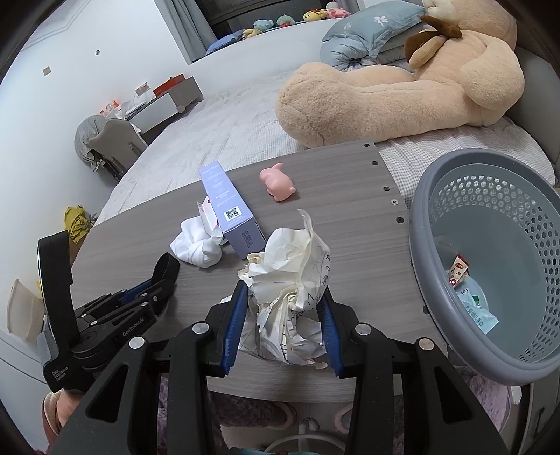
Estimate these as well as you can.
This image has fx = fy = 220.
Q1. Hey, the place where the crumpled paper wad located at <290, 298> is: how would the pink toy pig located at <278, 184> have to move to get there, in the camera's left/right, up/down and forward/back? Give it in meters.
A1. 0.008 m to the right, 0.090 m down, 0.134 m back

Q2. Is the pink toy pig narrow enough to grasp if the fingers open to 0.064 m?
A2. Yes

